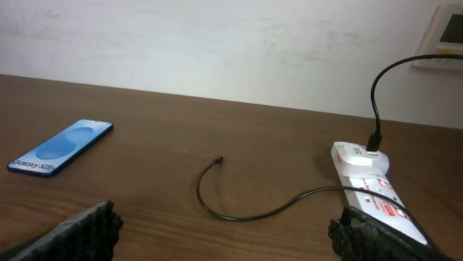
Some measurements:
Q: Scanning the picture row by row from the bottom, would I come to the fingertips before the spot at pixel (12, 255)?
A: no
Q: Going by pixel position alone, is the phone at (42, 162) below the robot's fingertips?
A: no
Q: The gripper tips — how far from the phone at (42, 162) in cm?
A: 38.1 cm
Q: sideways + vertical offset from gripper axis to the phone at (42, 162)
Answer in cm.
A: 28.4 cm left / 12.0 cm down
